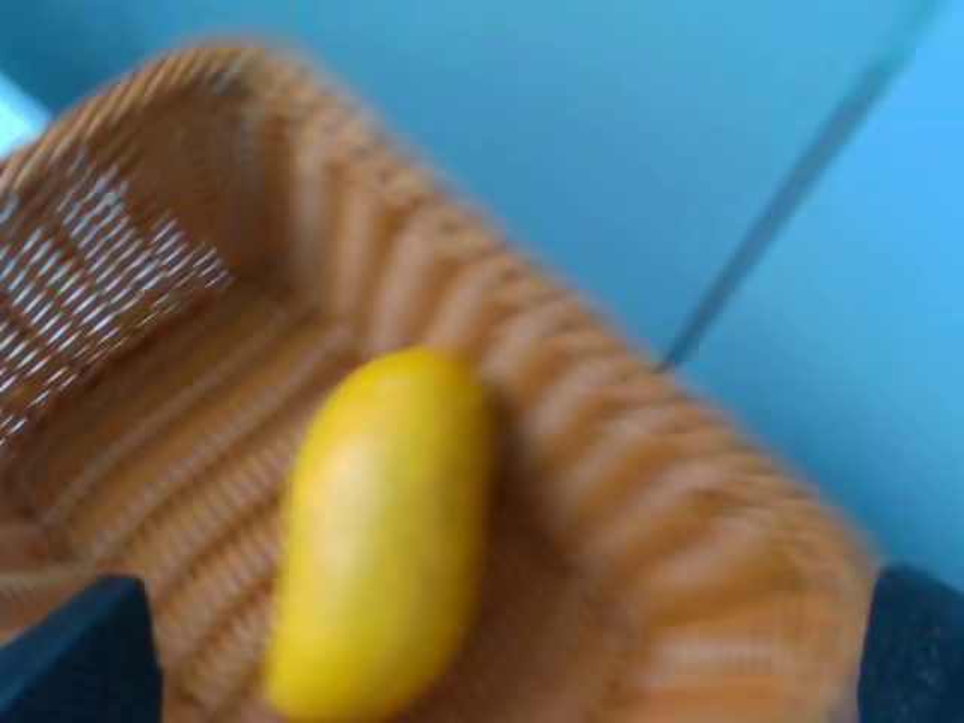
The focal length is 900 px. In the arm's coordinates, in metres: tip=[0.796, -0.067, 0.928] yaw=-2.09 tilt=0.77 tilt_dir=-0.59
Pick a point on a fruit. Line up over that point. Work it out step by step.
Fruit: pixel (386, 512)
Going straight down, the gripper lands at: (453, 681)
Gap right in the picture ≈ -0.022 m
Gap up in the picture ≈ 0.045 m
Picture right, in the arm's axes = (cos(yaw), sin(yaw)) = (cos(-2.09), sin(-2.09)) = (-0.496, -0.868)
Picture up, in the arm's axes = (-sin(yaw), cos(yaw)) = (0.868, -0.496)
Move = gap right × picture right + gap up × picture up = -0.022 × (-0.496, -0.868) + 0.045 × (0.868, -0.496) = (0.050, -0.003) m
New position = tip + move = (0.796, -0.067) + (0.050, -0.003) = (0.846, -0.070) m
Length of the move = √(0.050² + (-0.003)²) = 0.050 m
Lined up before moving (within 0.02 m)? 0.050 ≥ 0.02, so no
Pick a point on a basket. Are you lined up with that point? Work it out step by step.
Basket: pixel (222, 240)
Going straight down, the gripper lands at: (453, 681)
Gap right in the picture ≈ -0.092 m
Gap up in the picture ≈ 0.164 m
Picture right, in the arm's axes = (cos(yaw), sin(yaw)) = (cos(-2.09), sin(-2.09)) = (-0.496, -0.868)
Picture up, in the arm's axes = (-sin(yaw), cos(yaw)) = (0.868, -0.496)
Move = gap right × picture right + gap up × picture up = -0.092 × (-0.496, -0.868) + 0.164 × (0.868, -0.496) = (0.188, -0.001) m
New position = tip + move = (0.796, -0.067) + (0.188, -0.001) = (0.984, -0.068) m
Length of the move = √(0.188² + (-0.001)²) = 0.188 m
Lined up (within 0.02 m)? 0.188 ≥ 0.02, so no
